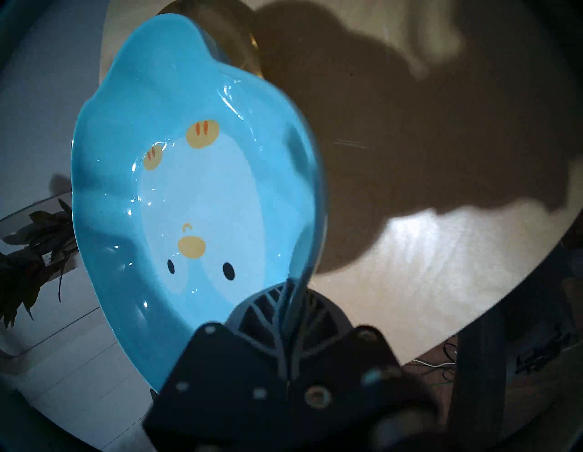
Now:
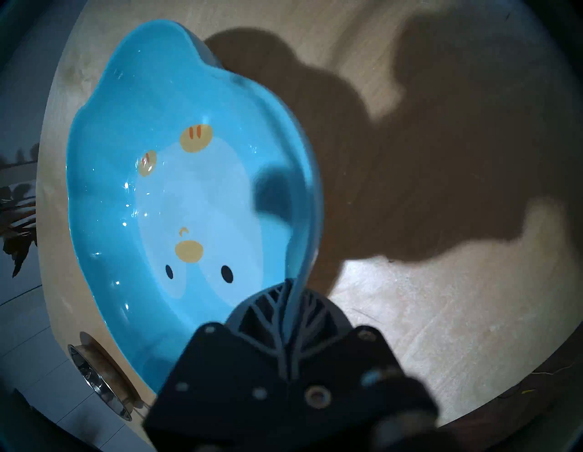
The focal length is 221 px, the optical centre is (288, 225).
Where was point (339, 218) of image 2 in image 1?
[296, 57]
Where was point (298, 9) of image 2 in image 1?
out of view
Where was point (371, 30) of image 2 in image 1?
out of view
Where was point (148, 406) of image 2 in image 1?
hidden
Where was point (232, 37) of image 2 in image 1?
out of view
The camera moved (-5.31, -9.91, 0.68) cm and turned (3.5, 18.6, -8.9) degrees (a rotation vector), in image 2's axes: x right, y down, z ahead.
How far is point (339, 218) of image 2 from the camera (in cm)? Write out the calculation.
In image 1: (296, 57)
Lens distortion: too large to triangulate
Depth ≈ 13.2 cm
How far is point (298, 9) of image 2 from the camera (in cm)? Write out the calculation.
In image 1: out of view, so can't triangulate
Depth ≈ 10.6 cm
